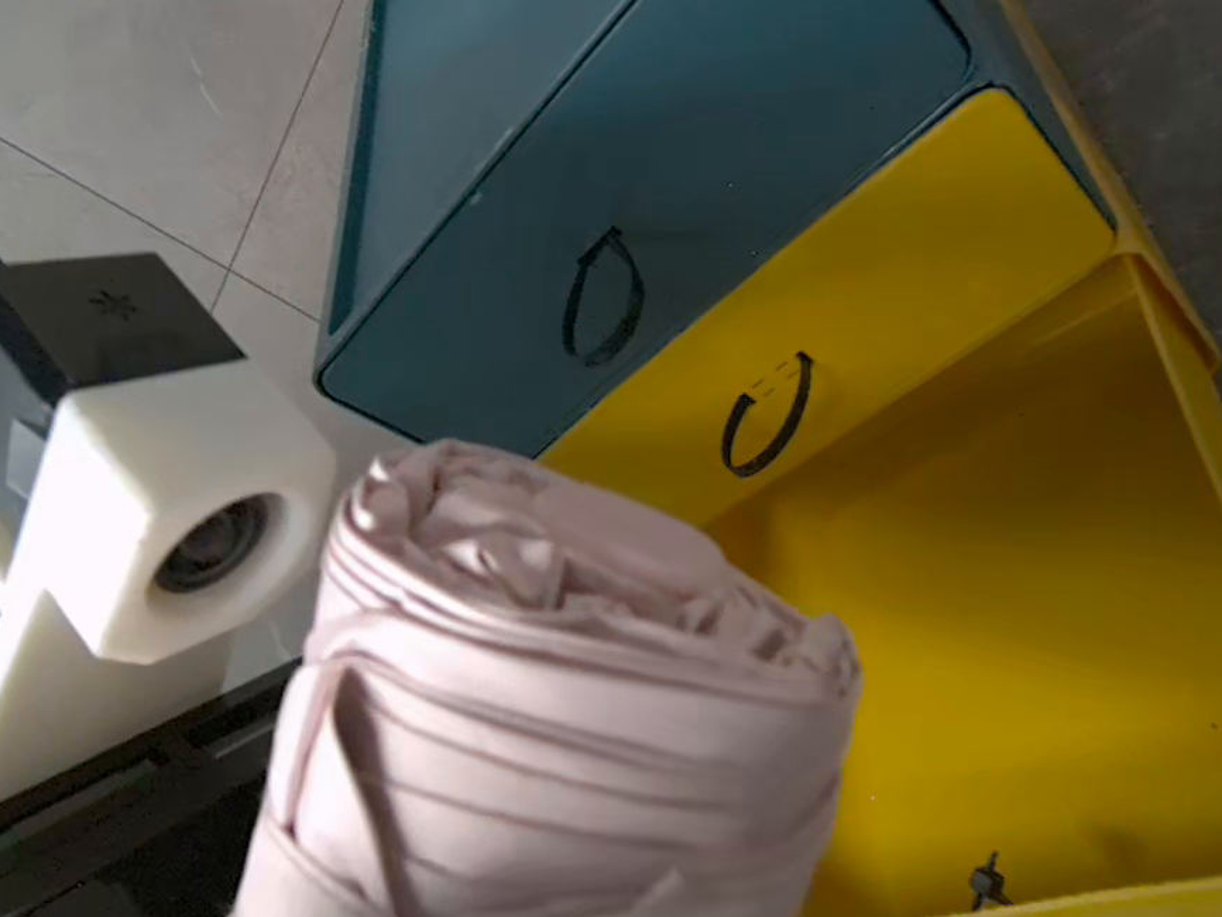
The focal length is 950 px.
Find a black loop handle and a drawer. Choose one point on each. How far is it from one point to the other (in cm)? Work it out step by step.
Black loop handle: at (611, 239), depth ≈ 25.3 cm
Drawer: at (781, 57), depth ≈ 21.5 cm
Difference across the image ≈ 4.6 cm
Depth difference = 25.3 − 21.5 = 3.8 cm
Distance = √(difference across the image² + depth difference²) = √(4.6² + 3.8²) = 6.0 cm
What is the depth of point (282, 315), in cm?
75.5
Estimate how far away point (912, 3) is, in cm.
20.6
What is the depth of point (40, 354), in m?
0.115
